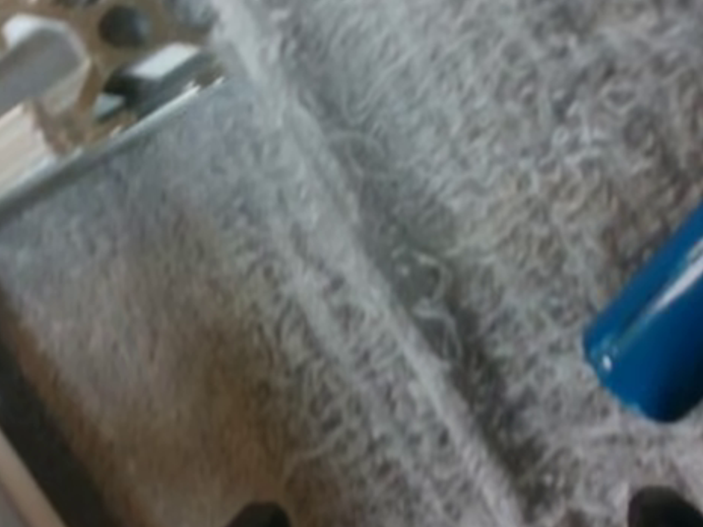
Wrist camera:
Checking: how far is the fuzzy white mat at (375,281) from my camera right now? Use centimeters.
About 14.4 cm
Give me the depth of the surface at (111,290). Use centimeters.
About 16.6 cm
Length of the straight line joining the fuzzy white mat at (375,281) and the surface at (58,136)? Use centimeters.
About 5.0 cm
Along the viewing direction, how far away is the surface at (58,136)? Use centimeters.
About 13.2 cm
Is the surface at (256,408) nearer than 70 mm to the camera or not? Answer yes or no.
No
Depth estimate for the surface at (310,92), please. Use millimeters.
About 137 mm
